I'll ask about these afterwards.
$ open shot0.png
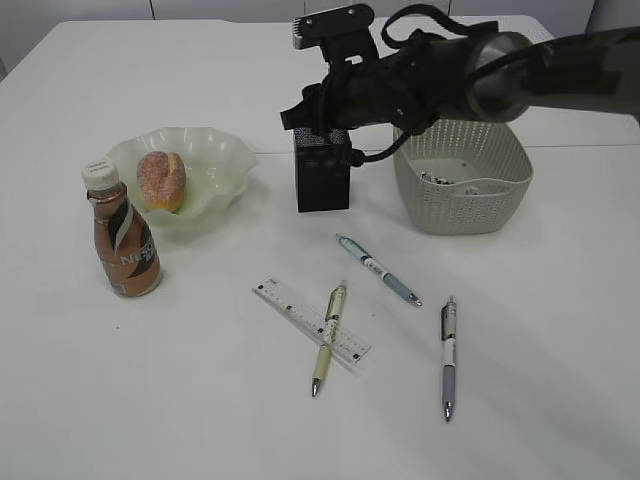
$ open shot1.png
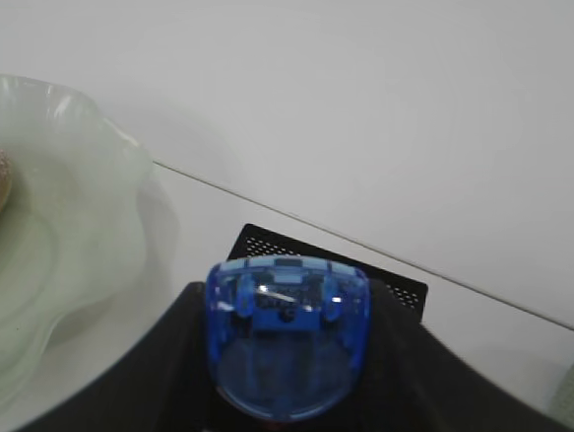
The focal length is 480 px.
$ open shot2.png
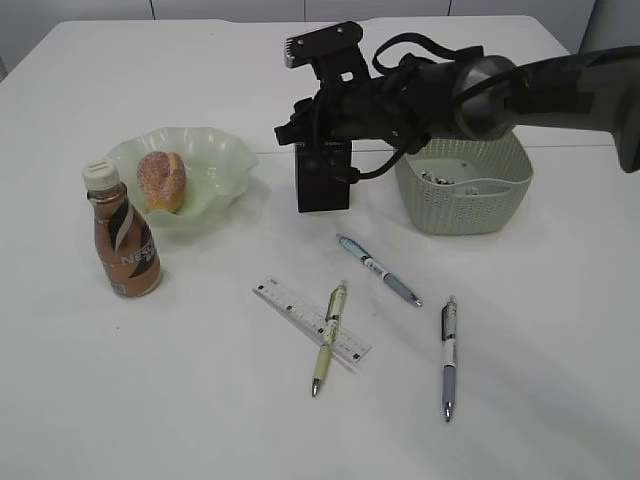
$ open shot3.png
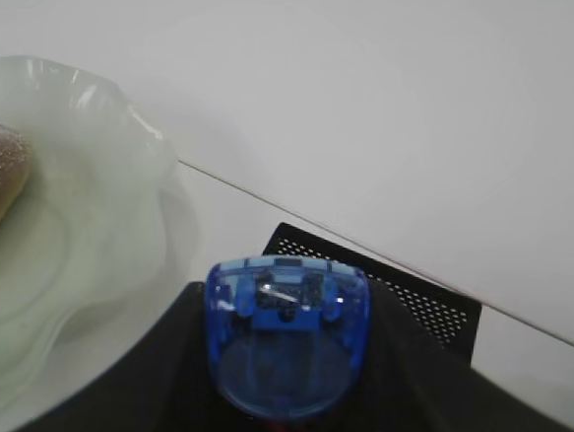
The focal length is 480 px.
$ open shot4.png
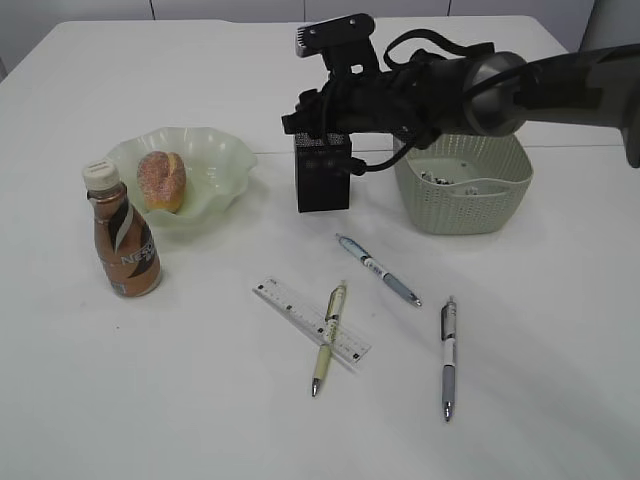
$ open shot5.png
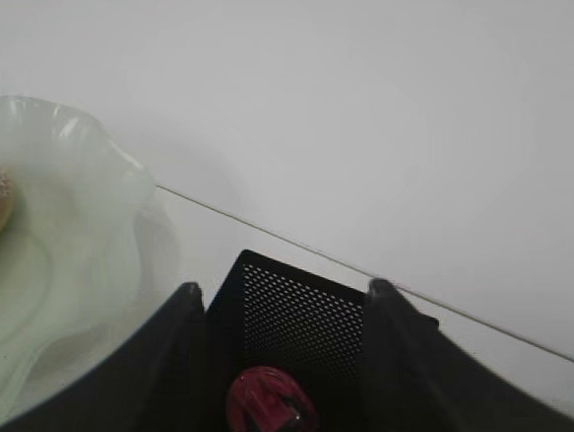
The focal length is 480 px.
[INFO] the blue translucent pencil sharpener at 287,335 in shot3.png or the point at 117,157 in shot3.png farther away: The point at 117,157 in shot3.png
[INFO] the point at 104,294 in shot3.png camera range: 9.7 inches
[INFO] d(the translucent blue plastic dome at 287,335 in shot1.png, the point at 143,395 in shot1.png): 1.6 inches
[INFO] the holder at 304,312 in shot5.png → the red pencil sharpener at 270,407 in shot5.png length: 2.4 inches
